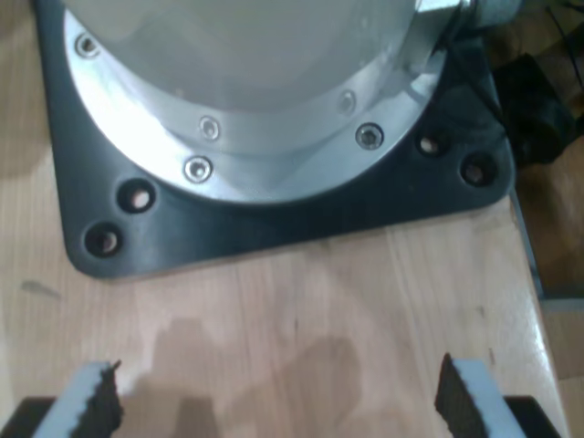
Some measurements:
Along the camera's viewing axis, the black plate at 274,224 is 165 mm out.
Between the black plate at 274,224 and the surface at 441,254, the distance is 58 mm.
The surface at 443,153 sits 183 mm from the camera.
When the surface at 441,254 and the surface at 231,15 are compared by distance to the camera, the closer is the surface at 231,15.
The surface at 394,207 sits 180 mm from the camera.
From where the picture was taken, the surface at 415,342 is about 178 mm away.
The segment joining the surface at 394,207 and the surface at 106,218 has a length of 93 mm.
